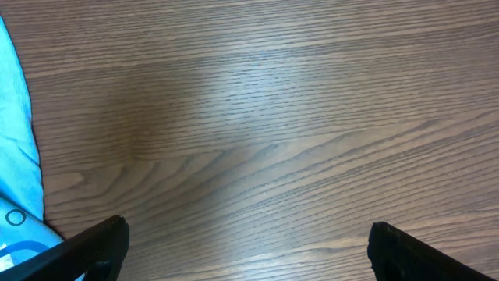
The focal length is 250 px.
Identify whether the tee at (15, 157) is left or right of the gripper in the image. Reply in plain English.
Aligning the TCP with the tee at (15, 157) requires a shift to the left.
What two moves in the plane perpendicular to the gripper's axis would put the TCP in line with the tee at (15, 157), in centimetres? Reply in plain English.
To line the gripper up with the tee at (15, 157) in its own frame, it should move 20.3 centimetres to the left and 3.6 centimetres down.
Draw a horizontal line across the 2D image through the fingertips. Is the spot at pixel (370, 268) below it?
Yes.
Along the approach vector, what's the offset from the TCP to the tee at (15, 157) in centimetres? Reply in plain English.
Ignoring sideways offset, the tee at (15, 157) is ahead of the fingertips along the gripper's pointing direction by 11.8 centimetres.
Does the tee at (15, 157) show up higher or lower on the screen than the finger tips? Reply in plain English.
In the photo, the tee at (15, 157) appears higher than the finger tips.
